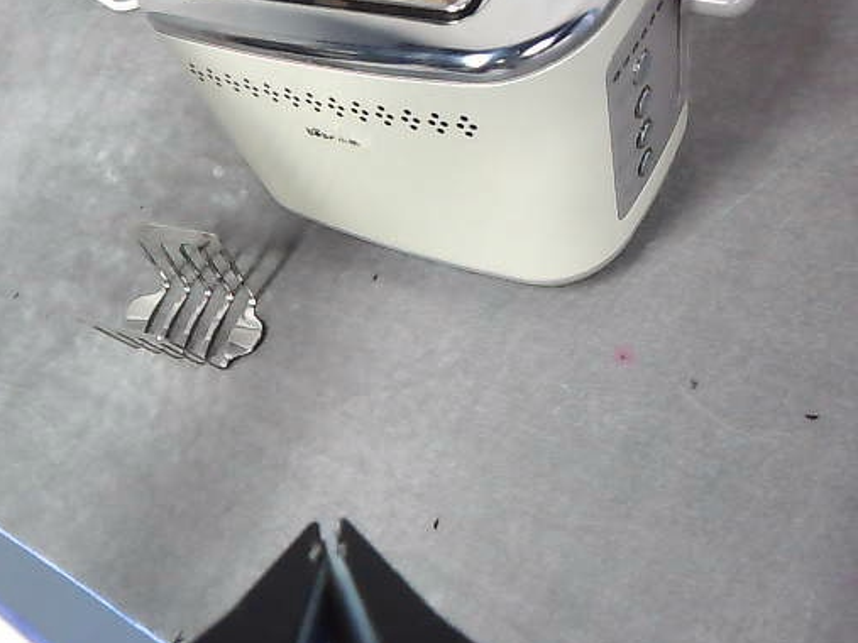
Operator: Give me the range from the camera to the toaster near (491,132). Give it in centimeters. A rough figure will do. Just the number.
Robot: 32
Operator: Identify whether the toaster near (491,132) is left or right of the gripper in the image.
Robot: right
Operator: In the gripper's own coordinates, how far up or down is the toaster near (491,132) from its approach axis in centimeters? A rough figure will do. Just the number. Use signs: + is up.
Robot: +6
